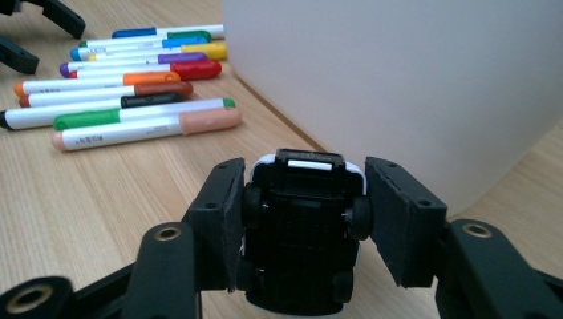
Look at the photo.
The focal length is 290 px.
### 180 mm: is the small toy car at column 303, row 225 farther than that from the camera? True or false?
false

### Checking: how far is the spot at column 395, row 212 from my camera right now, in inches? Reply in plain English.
Measured from the camera, the spot at column 395, row 212 is 3.1 in away.

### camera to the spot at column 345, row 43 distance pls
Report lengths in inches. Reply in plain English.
The z-distance from the camera to the spot at column 345, row 43 is 5.8 in.

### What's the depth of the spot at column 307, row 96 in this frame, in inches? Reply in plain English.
From where the picture was taken, the spot at column 307, row 96 is about 7.7 in away.

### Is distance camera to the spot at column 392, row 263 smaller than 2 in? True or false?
false

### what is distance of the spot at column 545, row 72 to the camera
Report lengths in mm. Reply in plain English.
The depth of the spot at column 545, row 72 is 98 mm.

